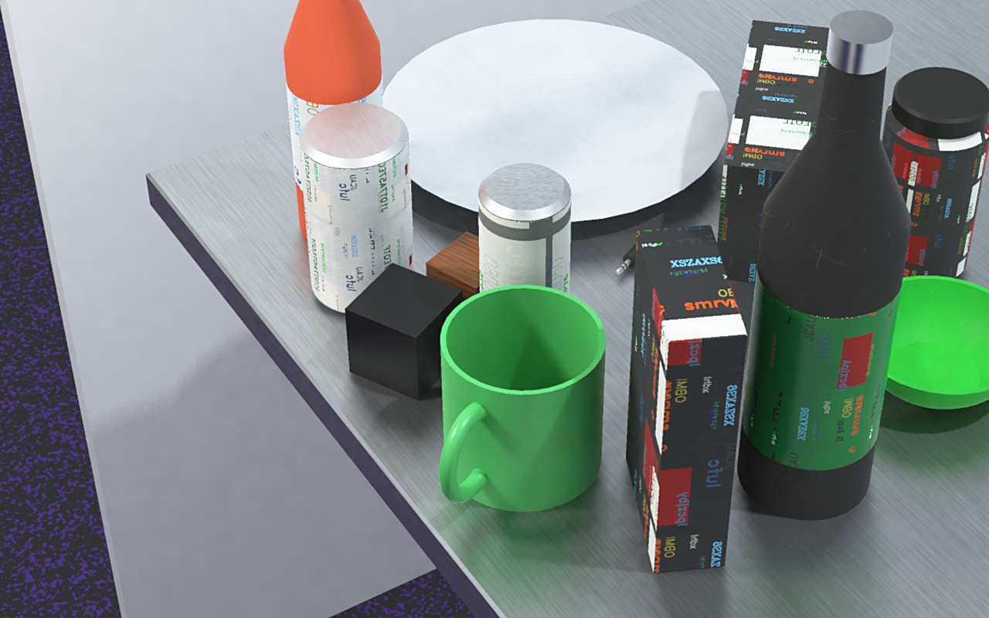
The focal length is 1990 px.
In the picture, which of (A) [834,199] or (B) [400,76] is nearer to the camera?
(A) [834,199]

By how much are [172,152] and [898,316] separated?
2.278 feet

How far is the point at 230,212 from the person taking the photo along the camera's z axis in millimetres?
1336

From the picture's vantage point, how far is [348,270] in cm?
122.6

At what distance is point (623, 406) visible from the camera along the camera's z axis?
3.900 feet

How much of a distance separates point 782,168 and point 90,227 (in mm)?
683

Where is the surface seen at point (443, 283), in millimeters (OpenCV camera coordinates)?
(-31, -15, 1198)

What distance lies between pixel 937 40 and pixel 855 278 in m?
0.539

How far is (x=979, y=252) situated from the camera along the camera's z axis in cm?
129.7

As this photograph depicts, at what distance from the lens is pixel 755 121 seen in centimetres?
125.3

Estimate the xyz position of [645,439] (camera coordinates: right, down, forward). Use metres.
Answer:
(0.082, 0.071, 1.076)

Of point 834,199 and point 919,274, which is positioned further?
point 919,274

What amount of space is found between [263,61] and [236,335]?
285mm

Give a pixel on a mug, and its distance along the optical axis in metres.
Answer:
[521,427], 1.081 metres

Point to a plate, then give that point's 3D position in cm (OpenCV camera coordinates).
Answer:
(559, 113), at (4.6, -13.9, 141.3)

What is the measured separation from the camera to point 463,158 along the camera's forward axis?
137.3 centimetres

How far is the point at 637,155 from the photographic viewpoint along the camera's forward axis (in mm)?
1373

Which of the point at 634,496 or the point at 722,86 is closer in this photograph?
the point at 634,496

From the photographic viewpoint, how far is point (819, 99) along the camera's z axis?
1271 millimetres
